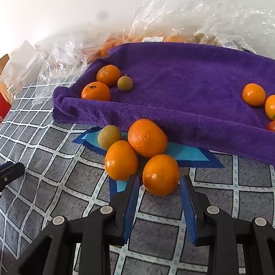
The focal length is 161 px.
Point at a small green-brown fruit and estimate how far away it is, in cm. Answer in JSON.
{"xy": [108, 136], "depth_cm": 15.8}
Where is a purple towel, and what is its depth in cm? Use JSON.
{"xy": [195, 79], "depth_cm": 23.4}
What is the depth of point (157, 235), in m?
0.11
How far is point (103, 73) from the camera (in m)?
0.23
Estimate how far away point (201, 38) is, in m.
0.29
